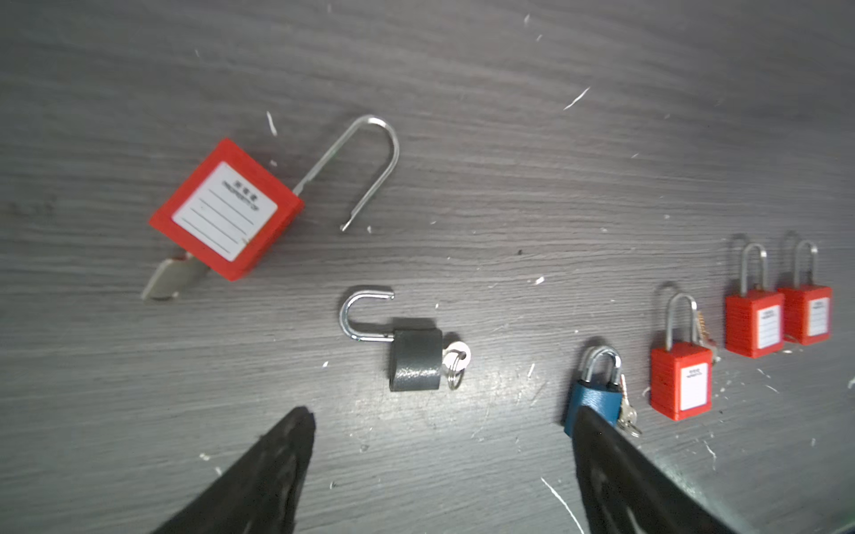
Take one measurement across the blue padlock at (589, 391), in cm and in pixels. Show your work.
Real span: about 3.6 cm
Opposite edges: (572, 388), (621, 398)
Span in pixels = sqrt((621 - 572)^2 + (398 - 388)^2) = 50 px
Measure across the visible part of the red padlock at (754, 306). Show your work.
Real span: about 9.5 cm
Opposite edges: (754, 358), (755, 242)
Span in pixels = sqrt((755 - 754)^2 + (358 - 242)^2) = 116 px
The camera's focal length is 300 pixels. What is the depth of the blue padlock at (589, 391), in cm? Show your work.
Distance from the camera = focal length * real span / span in pixels = 300 * 3.6 / 50 = 21.6 cm
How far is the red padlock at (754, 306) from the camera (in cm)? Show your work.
Distance from the camera = focal length * real span / span in pixels = 300 * 9.5 / 116 = 24.6 cm
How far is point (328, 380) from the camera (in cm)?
16.5
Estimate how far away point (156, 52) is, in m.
0.134
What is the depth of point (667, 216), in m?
0.232
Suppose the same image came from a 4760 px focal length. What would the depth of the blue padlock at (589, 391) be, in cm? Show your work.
Distance from the camera = focal length * real span / span in pixels = 4760 * 3.6 / 50 = 342.7 cm
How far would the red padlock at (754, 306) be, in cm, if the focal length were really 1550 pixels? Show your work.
Distance from the camera = focal length * real span / span in pixels = 1550 * 9.5 / 116 = 126.9 cm
